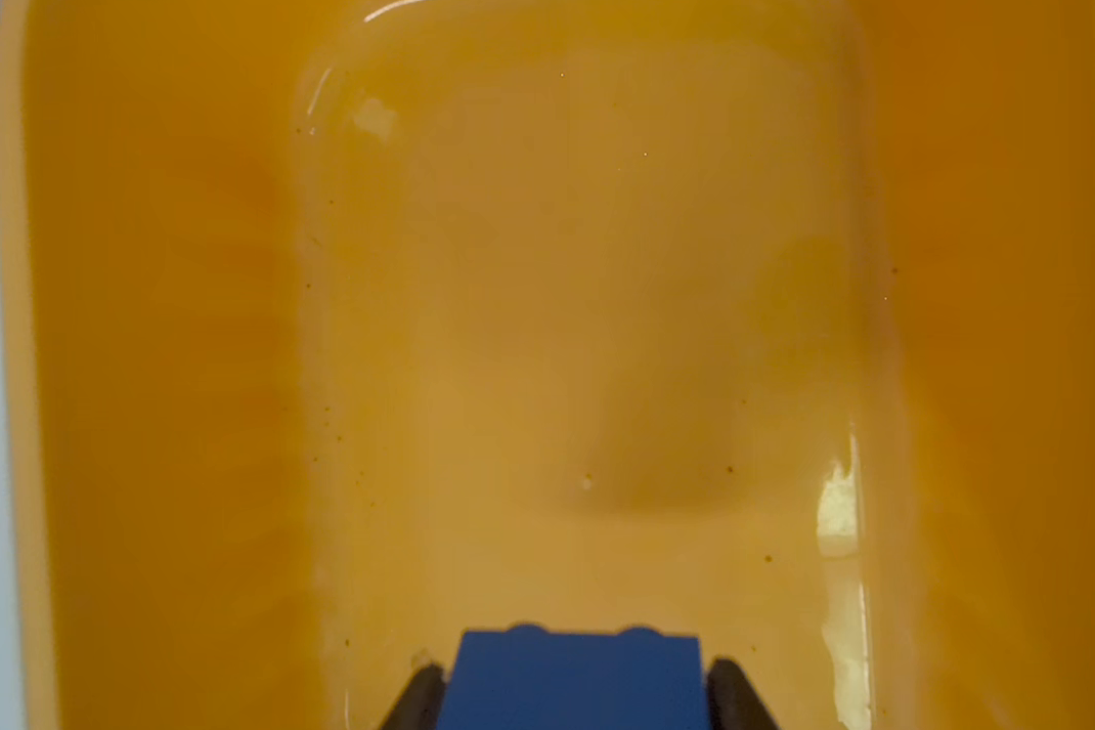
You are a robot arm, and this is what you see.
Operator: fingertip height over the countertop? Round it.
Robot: I'd estimate 7 centimetres.
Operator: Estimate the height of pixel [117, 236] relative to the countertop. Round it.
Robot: Its height is 5 centimetres.
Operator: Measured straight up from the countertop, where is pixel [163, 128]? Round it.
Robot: It's 4 centimetres up.
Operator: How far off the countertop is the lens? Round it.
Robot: The camera is at 16 centimetres.
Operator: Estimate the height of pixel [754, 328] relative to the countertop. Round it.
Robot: Its height is 0 centimetres.
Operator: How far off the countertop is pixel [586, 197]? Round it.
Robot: It's 0 centimetres up.
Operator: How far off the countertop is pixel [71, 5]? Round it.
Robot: It's 6 centimetres up.
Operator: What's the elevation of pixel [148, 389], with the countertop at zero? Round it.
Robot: Its height is 5 centimetres.
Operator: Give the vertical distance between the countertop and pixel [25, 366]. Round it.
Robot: It's 7 centimetres up.
